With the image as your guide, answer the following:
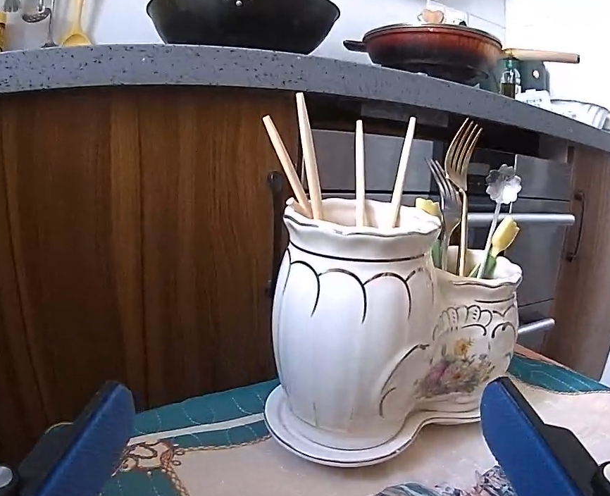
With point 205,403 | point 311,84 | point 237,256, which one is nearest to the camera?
point 205,403

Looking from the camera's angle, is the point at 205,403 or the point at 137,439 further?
the point at 205,403

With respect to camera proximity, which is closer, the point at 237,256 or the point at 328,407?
the point at 328,407

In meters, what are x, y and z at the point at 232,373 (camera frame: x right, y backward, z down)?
(-0.094, -0.536, 0.161)

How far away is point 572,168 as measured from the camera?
0.75 m

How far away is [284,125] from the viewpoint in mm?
490

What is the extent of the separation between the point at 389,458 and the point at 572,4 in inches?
56.59

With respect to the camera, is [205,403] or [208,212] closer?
[205,403]

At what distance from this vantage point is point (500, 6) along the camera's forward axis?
4.178ft

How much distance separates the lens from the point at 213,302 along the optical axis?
1.651 ft

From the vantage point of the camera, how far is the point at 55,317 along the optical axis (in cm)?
42.6

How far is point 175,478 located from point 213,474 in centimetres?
2.2

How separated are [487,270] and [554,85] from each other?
4.017 feet

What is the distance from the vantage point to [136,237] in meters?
0.45

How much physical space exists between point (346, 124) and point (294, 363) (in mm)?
400

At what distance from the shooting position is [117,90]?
40.2 centimetres

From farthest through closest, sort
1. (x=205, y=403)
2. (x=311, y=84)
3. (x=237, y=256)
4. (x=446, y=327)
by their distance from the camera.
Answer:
(x=237, y=256), (x=311, y=84), (x=205, y=403), (x=446, y=327)

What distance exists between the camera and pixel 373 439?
23.4 cm

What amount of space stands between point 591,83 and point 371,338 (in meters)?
1.29

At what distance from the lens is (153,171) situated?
0.44 meters

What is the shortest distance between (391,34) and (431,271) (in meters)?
0.77

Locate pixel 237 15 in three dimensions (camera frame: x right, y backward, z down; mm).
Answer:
(-105, -609, -367)

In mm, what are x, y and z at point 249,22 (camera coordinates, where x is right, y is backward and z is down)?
(-89, -627, -364)
